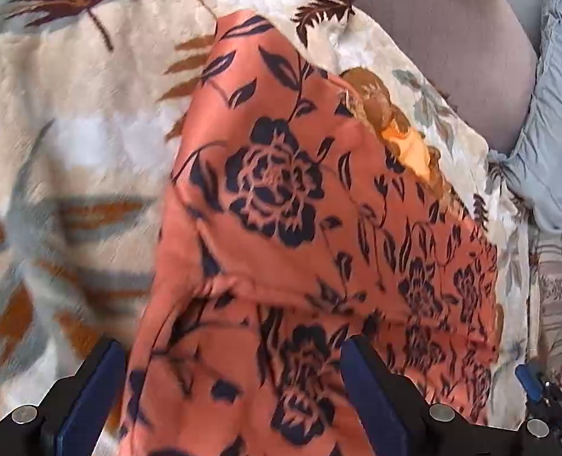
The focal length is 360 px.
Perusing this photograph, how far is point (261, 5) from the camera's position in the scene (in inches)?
11.03

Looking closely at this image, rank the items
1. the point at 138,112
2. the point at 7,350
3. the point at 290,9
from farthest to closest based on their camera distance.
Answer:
the point at 290,9
the point at 138,112
the point at 7,350

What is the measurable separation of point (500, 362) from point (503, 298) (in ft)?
0.39

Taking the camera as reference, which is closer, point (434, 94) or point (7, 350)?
point (7, 350)

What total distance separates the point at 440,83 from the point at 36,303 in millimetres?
603

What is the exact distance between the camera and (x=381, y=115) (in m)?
0.34

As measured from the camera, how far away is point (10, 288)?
0.11 m

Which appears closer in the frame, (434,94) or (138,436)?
(138,436)

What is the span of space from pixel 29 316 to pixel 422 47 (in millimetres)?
578

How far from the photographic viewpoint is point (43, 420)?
5.8 centimetres

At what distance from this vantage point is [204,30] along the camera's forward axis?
22.4 centimetres

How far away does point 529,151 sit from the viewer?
21.21 inches

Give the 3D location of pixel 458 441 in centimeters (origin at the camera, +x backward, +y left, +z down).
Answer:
(-6.1, -4.0, 4.4)

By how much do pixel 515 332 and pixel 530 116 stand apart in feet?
1.34

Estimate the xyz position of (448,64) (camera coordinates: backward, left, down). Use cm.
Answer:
(-50.3, -27.9, -26.5)

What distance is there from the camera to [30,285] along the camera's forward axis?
0.390 ft

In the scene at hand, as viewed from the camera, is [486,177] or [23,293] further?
[486,177]

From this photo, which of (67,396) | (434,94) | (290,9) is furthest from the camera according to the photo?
(434,94)

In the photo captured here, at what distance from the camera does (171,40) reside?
20.6 cm

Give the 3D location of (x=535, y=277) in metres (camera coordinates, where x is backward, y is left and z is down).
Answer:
(-0.699, -0.612, 0.106)

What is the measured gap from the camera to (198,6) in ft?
0.75

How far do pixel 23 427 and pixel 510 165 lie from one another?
2.409 ft
